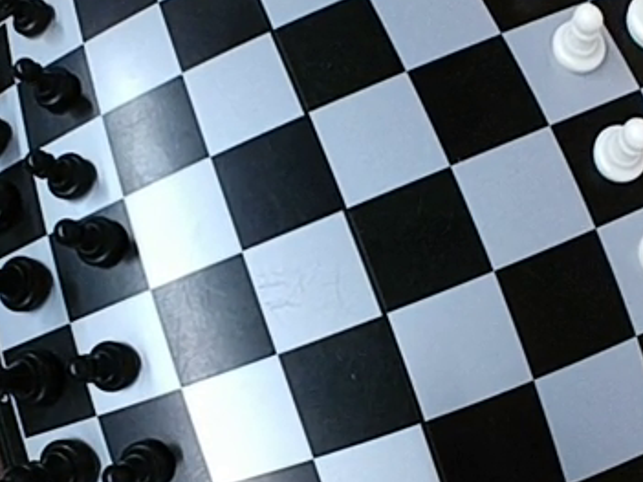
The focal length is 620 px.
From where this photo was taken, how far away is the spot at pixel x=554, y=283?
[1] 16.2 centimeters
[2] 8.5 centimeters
1
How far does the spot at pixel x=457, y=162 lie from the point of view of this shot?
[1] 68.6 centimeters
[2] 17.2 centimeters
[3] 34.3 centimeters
2
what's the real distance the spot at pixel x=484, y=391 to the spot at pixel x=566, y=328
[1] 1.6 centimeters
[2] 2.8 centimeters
2
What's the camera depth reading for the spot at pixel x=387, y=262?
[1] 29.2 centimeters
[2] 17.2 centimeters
2
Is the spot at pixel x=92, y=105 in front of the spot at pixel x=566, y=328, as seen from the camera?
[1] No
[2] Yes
1
